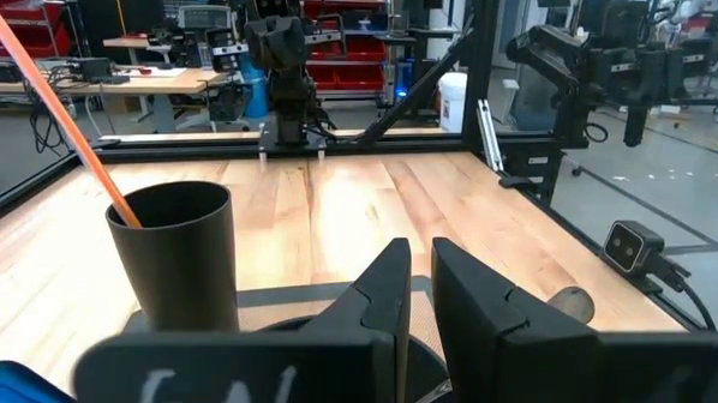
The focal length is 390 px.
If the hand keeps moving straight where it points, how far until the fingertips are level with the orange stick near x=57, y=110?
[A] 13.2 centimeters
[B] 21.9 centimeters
[A] 13.2 centimeters
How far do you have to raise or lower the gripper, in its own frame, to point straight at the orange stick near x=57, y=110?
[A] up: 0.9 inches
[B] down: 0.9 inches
[A] up: 0.9 inches
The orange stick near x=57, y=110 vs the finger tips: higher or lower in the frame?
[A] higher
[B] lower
[A] higher
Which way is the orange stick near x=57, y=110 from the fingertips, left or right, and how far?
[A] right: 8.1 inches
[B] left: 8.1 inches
[B] left: 8.1 inches
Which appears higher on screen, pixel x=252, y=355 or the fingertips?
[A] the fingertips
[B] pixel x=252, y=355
[A] the fingertips
